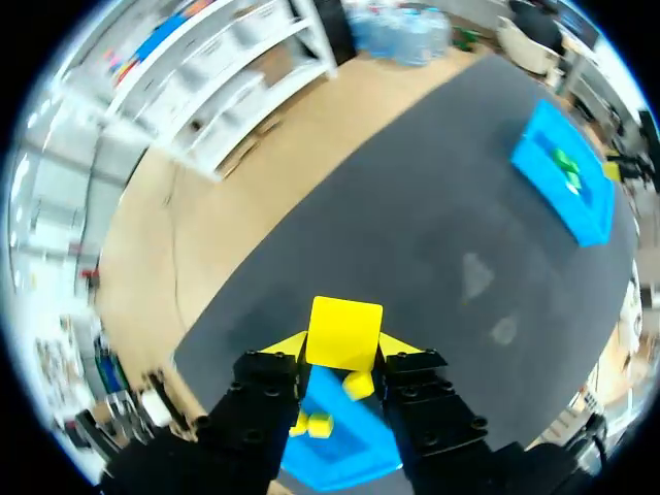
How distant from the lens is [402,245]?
0.284m

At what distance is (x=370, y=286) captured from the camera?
0.286 meters

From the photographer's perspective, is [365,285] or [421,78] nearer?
[365,285]

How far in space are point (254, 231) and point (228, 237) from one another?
195 mm

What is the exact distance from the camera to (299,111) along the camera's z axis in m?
1.225

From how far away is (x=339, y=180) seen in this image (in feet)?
1.027

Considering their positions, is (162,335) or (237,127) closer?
(237,127)

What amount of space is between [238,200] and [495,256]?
4.354 feet

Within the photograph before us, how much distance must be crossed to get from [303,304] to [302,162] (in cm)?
106.5

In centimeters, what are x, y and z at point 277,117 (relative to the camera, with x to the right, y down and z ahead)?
(-41.5, -90.1, 120.3)

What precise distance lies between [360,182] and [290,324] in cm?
23.3

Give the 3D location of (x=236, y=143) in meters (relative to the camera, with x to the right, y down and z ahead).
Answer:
(-0.650, -0.680, 1.130)

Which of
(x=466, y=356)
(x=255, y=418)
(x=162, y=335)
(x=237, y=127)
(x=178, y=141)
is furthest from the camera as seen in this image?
(x=162, y=335)

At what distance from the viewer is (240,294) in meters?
0.325

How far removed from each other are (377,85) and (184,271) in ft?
6.149

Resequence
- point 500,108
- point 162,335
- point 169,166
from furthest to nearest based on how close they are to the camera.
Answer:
point 169,166 > point 162,335 > point 500,108

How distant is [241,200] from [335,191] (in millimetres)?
1106

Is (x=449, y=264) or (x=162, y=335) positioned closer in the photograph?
(x=449, y=264)

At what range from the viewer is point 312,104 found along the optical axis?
3.984 ft

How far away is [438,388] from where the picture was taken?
0.204 feet

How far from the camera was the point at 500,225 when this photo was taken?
25.7cm

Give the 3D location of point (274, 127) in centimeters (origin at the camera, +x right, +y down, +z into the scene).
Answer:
(-44.1, -84.3, 124.6)

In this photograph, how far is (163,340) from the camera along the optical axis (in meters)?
1.237
